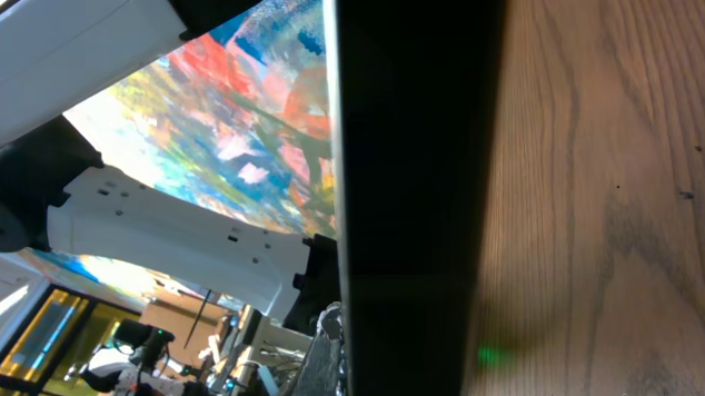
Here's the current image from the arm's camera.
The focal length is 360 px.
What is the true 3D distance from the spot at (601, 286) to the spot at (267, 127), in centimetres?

96.6

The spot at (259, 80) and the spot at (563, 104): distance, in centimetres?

75.1

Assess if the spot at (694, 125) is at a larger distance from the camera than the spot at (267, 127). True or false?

false

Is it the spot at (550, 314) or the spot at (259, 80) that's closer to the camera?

spot at (550, 314)

